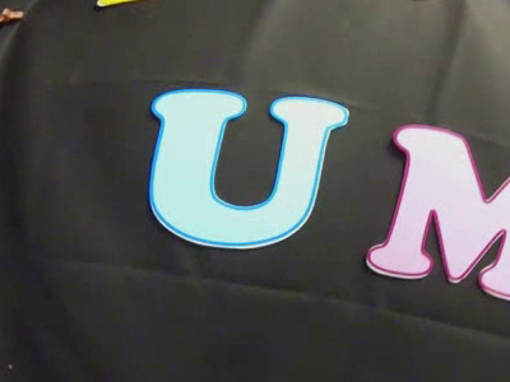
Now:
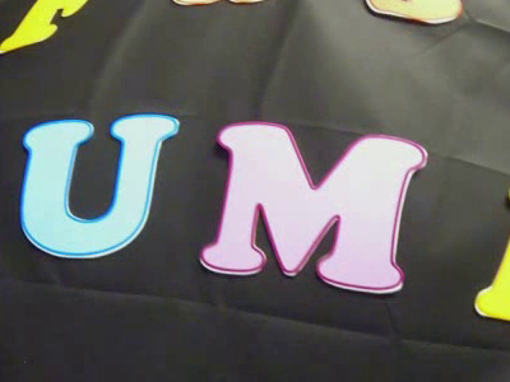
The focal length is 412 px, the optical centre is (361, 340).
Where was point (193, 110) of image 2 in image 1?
[362, 102]
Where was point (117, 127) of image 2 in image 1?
[278, 108]
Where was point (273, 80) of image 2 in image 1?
[447, 86]
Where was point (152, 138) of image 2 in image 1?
[319, 125]
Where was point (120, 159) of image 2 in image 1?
[282, 144]
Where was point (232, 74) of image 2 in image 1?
[403, 71]
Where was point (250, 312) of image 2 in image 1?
[408, 315]
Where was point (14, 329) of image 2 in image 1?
[116, 323]
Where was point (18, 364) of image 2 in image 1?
[116, 362]
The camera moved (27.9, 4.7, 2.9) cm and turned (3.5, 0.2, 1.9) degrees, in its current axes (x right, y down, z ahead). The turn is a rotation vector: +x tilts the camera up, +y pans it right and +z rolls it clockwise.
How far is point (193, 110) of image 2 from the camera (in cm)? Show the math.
Same point in image 1: (362, 102)
Lens distortion: too large to triangulate
Depth by eye ≈ 55.5 cm
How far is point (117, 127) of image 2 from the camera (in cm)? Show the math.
Same point in image 1: (278, 108)
Lens distortion: too large to triangulate
Depth by eye ≈ 53.6 cm
